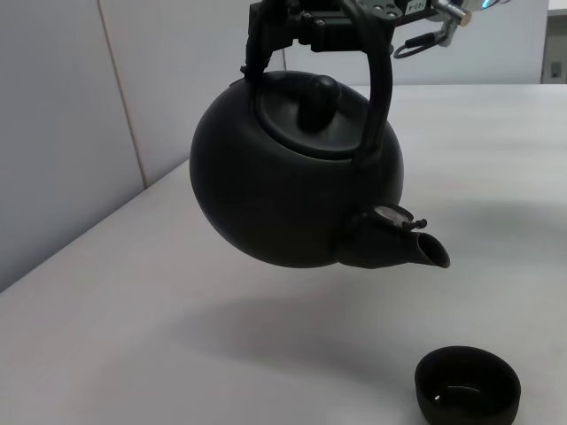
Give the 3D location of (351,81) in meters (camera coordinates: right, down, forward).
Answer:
(0.124, -0.226, 0.913)

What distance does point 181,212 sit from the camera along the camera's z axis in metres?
0.566

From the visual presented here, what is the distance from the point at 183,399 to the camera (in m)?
0.334

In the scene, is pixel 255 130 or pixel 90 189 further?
pixel 90 189

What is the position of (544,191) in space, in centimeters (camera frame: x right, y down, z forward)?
(24.9, -2.2, 50.9)

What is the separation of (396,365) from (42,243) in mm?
352

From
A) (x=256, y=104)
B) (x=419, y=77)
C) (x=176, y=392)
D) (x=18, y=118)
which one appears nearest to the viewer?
(x=256, y=104)

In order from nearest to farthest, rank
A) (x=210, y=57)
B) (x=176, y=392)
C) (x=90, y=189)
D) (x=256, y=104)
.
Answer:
(x=256, y=104)
(x=176, y=392)
(x=90, y=189)
(x=210, y=57)

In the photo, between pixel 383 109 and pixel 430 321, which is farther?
pixel 430 321

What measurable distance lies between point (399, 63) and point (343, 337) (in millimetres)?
623

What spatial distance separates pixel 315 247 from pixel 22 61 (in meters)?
0.343

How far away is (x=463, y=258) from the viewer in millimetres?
429

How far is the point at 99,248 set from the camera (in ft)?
1.705

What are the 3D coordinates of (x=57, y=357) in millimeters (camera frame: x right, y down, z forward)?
(-156, 101, 385)

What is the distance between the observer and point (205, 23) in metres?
0.710

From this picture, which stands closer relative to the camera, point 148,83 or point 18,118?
point 18,118

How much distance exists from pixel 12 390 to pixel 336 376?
0.213 m

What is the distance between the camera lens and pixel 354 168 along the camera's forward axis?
0.270 m

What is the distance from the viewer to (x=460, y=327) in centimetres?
36.1

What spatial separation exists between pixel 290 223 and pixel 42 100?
0.331 meters

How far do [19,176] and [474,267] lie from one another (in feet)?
1.292

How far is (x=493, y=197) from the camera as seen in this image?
0.511 m

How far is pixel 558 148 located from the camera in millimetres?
590
